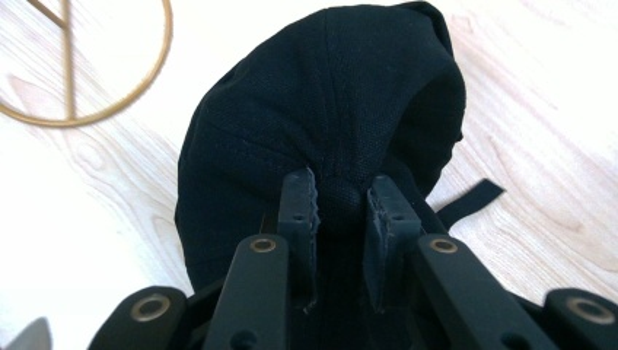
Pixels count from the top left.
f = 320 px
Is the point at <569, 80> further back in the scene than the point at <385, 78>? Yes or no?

Yes

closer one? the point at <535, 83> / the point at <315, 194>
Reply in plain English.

It's the point at <315, 194>.

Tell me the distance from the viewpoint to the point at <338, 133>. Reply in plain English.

Close to 0.102 metres.

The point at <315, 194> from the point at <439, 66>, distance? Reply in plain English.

Just about 0.068 metres.

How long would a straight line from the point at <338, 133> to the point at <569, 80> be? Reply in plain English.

It's about 0.259 metres.

